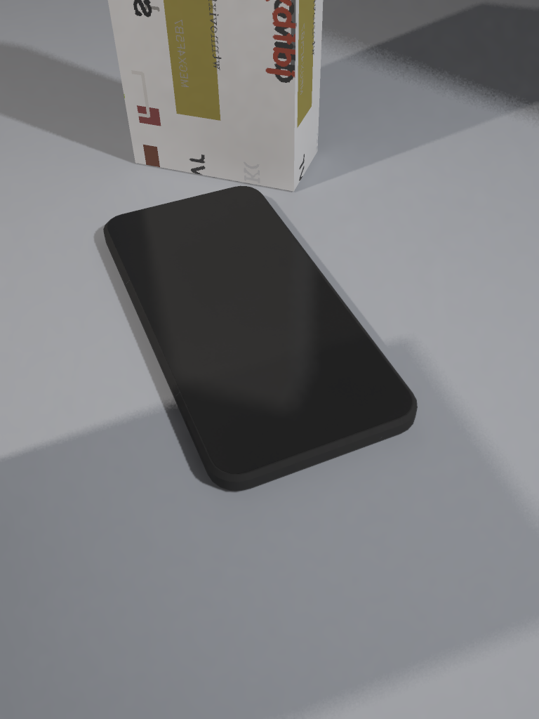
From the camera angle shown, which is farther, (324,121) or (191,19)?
(324,121)

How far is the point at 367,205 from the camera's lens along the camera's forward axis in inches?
13.13

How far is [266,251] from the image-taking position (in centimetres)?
29.7

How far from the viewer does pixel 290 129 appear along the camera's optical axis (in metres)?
0.32

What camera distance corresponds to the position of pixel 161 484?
0.23 metres

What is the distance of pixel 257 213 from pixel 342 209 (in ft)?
0.14

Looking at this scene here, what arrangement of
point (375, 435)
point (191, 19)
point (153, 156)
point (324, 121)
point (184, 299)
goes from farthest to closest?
point (324, 121) → point (153, 156) → point (191, 19) → point (184, 299) → point (375, 435)

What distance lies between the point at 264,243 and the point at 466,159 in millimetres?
130

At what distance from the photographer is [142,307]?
0.898 feet

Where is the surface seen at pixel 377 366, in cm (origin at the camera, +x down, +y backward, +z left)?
(0.2, -25.0, -3.8)

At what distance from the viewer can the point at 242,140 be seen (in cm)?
33.1

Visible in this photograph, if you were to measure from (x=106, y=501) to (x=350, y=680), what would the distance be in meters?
0.09

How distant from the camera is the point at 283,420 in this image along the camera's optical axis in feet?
0.77

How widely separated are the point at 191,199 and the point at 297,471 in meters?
0.15

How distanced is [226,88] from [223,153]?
3.3 centimetres

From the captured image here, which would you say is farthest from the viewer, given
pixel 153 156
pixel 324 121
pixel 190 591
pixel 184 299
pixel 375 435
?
pixel 324 121

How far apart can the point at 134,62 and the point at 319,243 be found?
118 millimetres

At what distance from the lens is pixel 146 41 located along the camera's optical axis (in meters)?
0.31

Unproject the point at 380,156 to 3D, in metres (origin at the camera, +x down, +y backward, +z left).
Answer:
(-0.104, -0.364, -0.057)

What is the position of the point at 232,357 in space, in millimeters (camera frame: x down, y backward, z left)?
(-1, -254, 13)

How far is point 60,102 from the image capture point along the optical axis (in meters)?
0.41

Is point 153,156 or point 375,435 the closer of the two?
point 375,435
